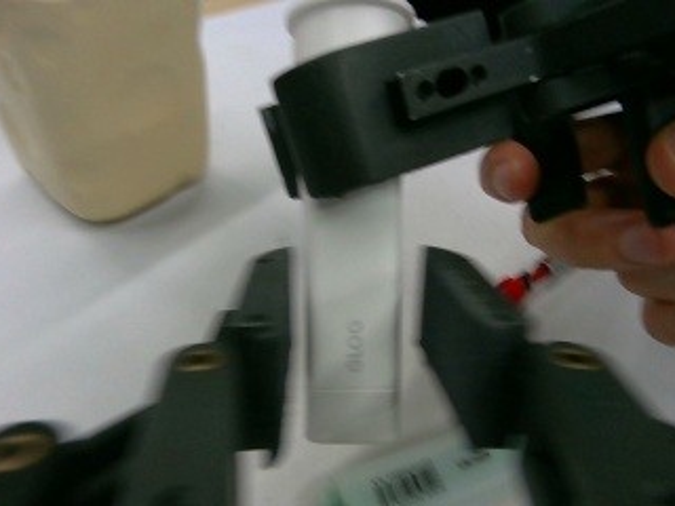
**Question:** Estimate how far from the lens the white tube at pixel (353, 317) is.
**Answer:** Depth: 0.09 meters.

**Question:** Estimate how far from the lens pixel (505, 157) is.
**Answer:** Depth: 0.11 meters.

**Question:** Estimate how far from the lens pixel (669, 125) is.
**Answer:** Depth: 0.09 meters.

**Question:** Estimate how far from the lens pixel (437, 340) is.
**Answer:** Depth: 0.08 meters.

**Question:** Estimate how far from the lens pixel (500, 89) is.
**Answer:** Depth: 0.08 meters.

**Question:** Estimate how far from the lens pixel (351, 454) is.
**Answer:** Depth: 0.17 meters.

